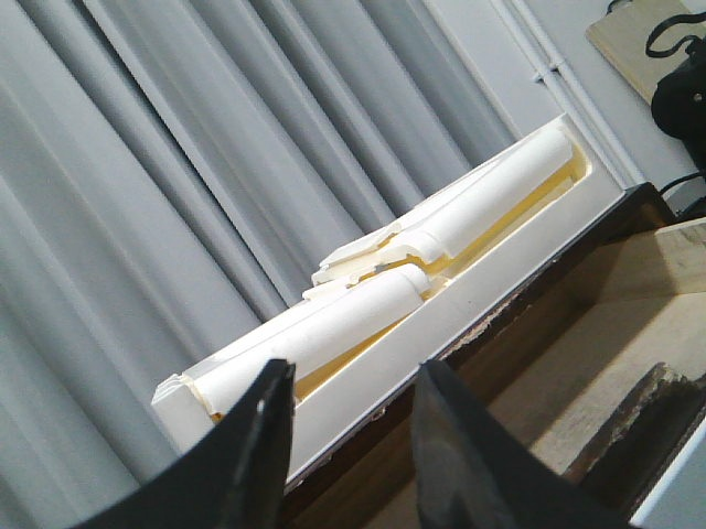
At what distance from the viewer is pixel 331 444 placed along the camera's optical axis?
0.278 m

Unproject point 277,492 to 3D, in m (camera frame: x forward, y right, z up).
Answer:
(0.091, -0.013, -0.041)

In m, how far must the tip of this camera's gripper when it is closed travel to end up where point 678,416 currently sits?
0.140

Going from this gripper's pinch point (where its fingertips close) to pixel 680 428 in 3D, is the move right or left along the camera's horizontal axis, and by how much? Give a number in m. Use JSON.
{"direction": "right", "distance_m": 0.114}

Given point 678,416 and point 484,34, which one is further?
point 484,34

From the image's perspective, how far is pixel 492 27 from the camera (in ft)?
3.437

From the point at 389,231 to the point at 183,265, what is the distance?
468mm

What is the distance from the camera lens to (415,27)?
100.8 cm

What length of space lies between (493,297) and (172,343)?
0.561 meters

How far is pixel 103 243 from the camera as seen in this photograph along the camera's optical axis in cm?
76.3

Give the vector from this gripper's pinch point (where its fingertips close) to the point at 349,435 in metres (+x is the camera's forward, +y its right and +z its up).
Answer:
(0.162, -0.002, -0.066)

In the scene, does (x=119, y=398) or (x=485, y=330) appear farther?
(x=119, y=398)

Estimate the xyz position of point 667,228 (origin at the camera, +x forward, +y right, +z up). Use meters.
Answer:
(0.370, 0.212, 0.009)

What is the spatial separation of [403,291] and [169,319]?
1.780ft

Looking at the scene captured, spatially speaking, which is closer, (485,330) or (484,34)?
(485,330)

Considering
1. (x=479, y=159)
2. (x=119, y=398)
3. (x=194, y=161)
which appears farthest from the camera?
(x=479, y=159)

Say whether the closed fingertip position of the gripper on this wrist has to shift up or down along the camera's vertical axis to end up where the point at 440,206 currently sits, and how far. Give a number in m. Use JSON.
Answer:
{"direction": "up", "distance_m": 0.057}

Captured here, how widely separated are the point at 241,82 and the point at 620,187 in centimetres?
62.2

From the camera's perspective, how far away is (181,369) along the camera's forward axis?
2.475 feet

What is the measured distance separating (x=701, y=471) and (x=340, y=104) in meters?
0.812

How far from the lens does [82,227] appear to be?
0.756 meters

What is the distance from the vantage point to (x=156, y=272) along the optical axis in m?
0.765

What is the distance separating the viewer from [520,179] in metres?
0.355

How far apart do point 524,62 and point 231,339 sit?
2.474ft

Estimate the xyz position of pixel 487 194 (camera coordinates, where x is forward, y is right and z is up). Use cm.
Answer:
(34.8, 8.5, 3.1)

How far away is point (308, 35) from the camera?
0.914 m

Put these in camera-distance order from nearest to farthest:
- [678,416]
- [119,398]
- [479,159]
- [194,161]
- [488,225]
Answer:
[678,416] → [488,225] → [119,398] → [194,161] → [479,159]
